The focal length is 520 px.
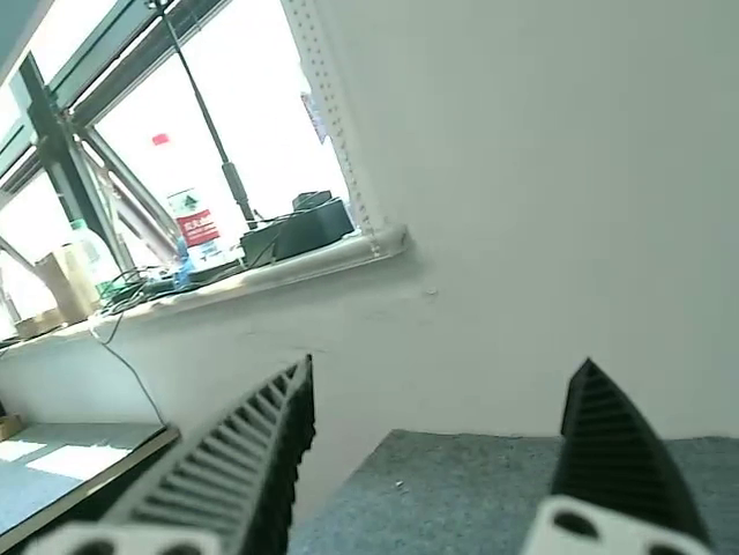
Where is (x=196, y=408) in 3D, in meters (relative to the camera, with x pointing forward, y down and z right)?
(1.029, 0.256, -0.335)

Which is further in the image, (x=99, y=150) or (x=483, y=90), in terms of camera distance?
(x=99, y=150)

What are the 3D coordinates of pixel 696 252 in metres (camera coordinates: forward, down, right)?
(0.442, -0.022, 0.279)

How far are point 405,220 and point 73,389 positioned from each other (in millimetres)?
1171

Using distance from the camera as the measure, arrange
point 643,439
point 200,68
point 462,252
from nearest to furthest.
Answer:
point 643,439 < point 462,252 < point 200,68

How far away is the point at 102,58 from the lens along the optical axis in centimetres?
105.4

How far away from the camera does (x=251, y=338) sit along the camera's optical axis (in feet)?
2.799

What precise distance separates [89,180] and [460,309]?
1.070 m

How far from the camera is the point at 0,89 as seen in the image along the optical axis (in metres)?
1.001

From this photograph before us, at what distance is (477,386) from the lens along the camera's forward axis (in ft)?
2.020

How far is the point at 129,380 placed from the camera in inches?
45.72

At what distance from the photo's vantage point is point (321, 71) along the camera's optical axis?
1.955ft

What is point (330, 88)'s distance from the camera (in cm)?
59.7

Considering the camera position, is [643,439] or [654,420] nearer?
[643,439]

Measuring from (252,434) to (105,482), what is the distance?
1.083 m

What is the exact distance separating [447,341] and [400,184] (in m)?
0.194

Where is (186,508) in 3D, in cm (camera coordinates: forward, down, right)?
(8.0, 3.5, -2.7)

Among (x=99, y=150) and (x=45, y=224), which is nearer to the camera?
(x=99, y=150)

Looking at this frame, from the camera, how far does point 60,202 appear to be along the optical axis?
52.31 inches

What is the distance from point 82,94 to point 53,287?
494 millimetres

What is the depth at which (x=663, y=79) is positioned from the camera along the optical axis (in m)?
0.420

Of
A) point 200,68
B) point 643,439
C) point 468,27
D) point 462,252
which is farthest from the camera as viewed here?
point 200,68

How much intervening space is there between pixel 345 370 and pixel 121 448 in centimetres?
62.8
